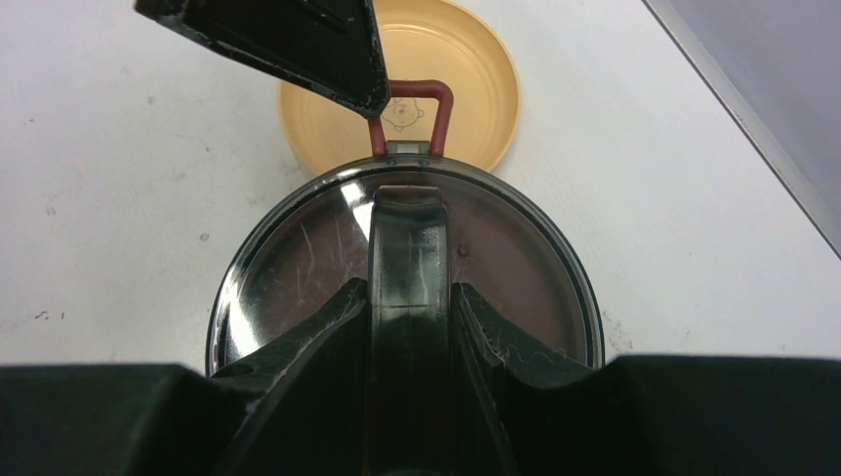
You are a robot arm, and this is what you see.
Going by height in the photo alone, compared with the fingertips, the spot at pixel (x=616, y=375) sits lower.
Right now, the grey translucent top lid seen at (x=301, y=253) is 1.8 inches from the gripper tips.
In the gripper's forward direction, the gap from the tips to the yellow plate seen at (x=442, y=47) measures 11.8 inches.
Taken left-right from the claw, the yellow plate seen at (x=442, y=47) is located 1.0 inches right.
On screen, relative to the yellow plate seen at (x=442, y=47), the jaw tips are lower.
